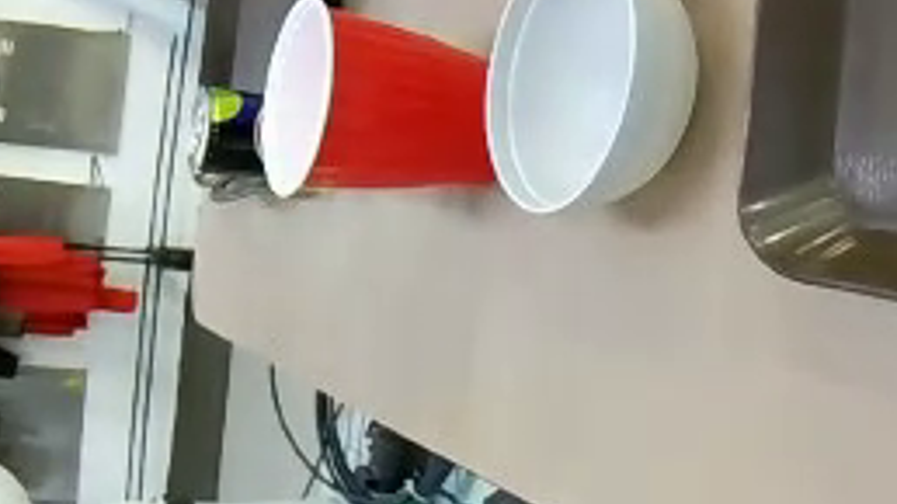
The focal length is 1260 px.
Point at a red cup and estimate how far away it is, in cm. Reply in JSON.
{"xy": [377, 102], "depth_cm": 56.8}
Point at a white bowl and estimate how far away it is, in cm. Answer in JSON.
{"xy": [585, 64], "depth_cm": 54.0}
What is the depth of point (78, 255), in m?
4.132
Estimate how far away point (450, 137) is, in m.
0.589
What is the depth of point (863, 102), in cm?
40.0
